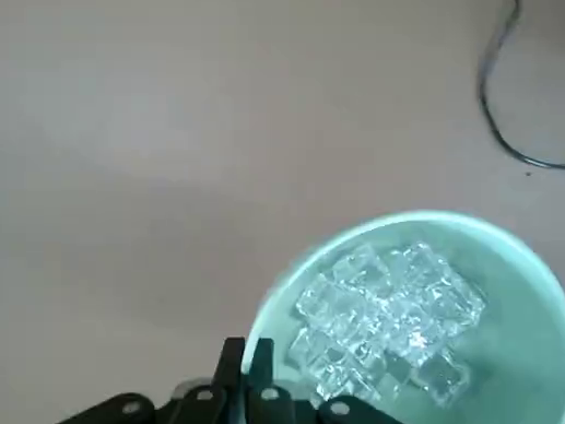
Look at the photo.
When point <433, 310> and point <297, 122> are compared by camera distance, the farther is point <297, 122>.
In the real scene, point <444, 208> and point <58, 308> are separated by 352 millimetres, point to point.
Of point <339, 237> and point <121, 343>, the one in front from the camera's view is point <339, 237>.
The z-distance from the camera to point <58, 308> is 377 millimetres.
